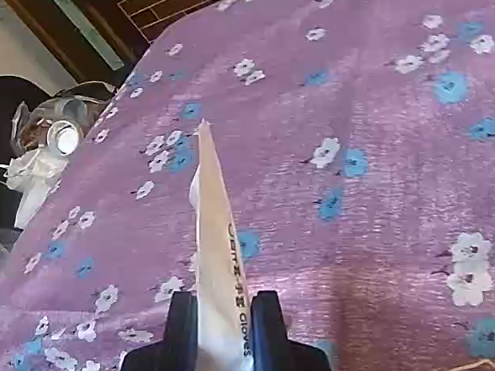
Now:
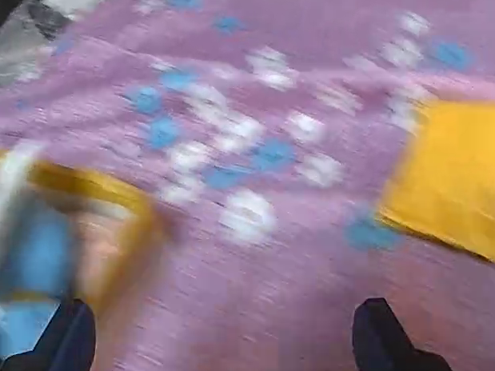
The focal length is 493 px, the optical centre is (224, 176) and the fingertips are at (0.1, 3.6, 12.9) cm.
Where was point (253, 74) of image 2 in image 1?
[98, 318]
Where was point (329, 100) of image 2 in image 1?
[142, 335]
